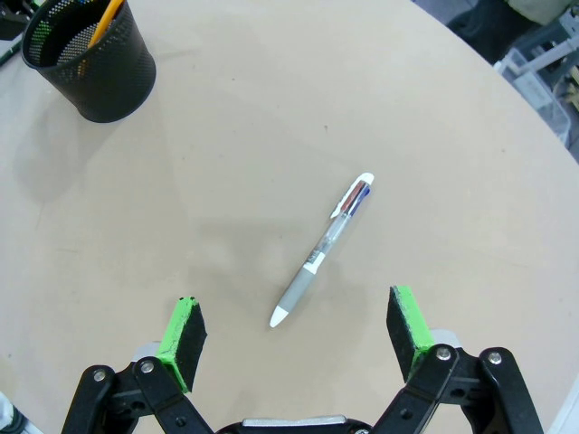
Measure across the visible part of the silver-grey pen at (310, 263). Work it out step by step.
Physical size ≈ 14.2 cm
Opposite edges: (270, 326), (369, 173)
Size in pixels = √((369 − 270)² + (326 − 173)²) = 182 px
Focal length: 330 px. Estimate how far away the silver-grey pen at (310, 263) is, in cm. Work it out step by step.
Distance from the camera = focal length × physical size ÷ size in pixels = 330 × 14.2 ÷ 182 = 25.7 cm
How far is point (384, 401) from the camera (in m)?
0.247
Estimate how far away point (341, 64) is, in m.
0.269
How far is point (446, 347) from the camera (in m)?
0.088
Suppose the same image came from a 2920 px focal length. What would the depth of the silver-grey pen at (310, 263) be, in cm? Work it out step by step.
Distance from the camera = focal length × physical size ÷ size in pixels = 2920 × 14.2 ÷ 182 = 227.8 cm
